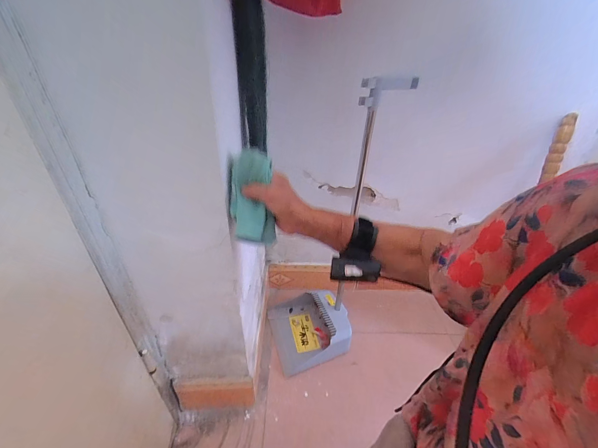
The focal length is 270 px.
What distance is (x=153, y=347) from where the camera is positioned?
567 mm

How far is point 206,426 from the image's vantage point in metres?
0.68

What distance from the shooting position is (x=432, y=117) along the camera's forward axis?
0.67 metres

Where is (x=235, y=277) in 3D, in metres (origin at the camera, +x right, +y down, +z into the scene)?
(-0.116, 0.098, 0.491)

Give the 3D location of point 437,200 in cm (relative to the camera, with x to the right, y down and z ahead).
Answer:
(45.8, -7.6, 88.6)

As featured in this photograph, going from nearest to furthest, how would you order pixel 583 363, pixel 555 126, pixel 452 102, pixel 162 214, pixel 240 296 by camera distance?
pixel 583 363 < pixel 162 214 < pixel 240 296 < pixel 452 102 < pixel 555 126

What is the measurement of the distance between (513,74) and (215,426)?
112.8 cm

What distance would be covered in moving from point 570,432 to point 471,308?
0.407 ft

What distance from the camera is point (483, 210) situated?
0.89 metres

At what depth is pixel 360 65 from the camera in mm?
535

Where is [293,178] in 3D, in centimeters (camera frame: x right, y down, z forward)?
(-1.8, -14.4, 84.6)

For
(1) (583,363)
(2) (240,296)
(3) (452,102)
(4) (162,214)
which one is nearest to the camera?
(1) (583,363)

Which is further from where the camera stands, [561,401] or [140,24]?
[140,24]

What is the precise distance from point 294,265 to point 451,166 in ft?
2.00

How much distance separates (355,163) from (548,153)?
0.54 metres

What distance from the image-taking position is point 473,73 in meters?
0.60

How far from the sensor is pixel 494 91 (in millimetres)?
658

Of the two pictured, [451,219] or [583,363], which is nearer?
[583,363]

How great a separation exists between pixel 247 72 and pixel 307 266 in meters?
0.69

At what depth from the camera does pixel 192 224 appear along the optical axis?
1.462 feet

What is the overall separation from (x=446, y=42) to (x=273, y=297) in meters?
0.91

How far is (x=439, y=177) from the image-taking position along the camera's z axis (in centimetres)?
83.4
